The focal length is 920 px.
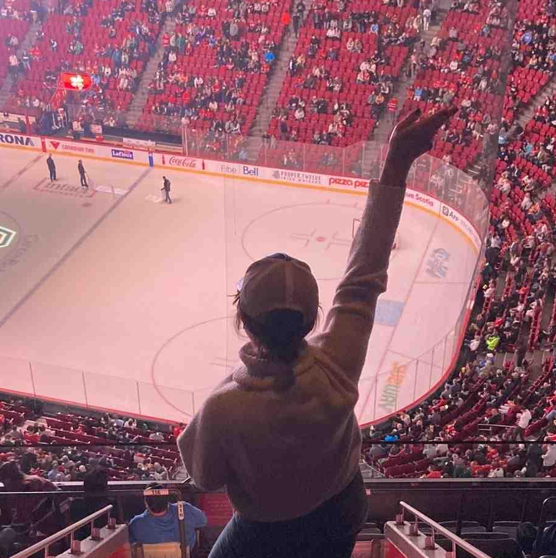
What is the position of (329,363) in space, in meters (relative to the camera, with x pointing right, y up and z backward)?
(0.12, -0.20, -2.16)

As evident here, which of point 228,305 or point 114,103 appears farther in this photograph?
point 114,103

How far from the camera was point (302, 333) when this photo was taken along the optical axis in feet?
6.73

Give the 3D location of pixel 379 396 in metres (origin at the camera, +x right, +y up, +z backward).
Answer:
(1.65, -1.90, -15.06)

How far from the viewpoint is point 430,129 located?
8.07ft

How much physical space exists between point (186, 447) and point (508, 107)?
21.2m

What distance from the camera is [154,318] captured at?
17.9 metres

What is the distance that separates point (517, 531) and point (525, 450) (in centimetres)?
33

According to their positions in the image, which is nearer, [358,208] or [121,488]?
[121,488]

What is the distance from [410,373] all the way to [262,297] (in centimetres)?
1360

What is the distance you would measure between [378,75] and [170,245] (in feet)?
21.7

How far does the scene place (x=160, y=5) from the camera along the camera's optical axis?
90.7 feet

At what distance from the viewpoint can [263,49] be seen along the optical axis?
82.4 ft

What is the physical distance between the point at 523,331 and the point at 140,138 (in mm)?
12783

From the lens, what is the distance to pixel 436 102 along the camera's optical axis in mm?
17066

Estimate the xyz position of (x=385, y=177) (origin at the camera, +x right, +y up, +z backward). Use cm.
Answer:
(28, 26, -237)

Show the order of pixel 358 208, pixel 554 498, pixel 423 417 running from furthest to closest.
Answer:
pixel 358 208
pixel 423 417
pixel 554 498

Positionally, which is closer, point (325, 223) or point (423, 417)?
point (423, 417)

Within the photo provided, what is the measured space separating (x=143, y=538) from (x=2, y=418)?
39.6ft

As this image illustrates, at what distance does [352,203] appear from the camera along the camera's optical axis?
822 inches

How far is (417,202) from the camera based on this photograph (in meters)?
19.2

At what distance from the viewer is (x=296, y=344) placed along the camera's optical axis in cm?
207

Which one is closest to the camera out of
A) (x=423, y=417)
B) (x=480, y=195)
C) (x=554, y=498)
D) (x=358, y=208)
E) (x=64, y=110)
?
(x=554, y=498)
